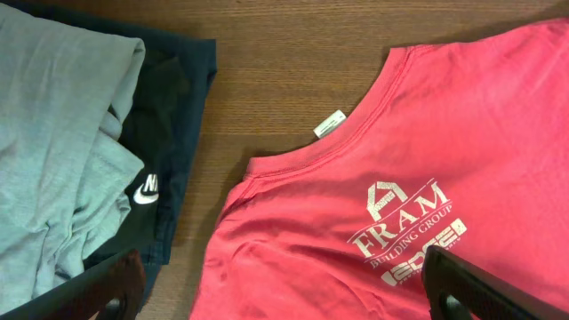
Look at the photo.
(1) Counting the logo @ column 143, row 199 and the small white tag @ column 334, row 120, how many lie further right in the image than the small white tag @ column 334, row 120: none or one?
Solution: None
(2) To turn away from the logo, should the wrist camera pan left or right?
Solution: Right
